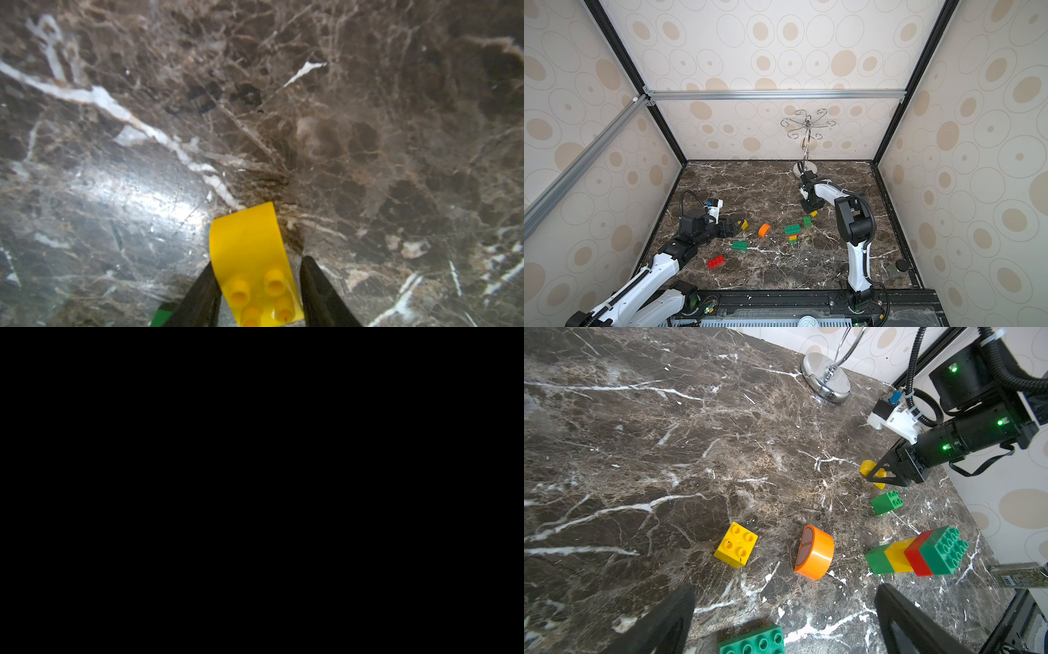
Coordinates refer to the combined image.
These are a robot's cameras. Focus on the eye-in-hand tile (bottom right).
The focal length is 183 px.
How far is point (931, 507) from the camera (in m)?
0.466
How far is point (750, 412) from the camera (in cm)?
32.3
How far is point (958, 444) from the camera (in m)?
0.260
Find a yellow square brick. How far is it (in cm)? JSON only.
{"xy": [735, 545], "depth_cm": 18.7}
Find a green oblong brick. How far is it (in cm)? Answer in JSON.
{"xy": [754, 641], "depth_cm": 17.9}
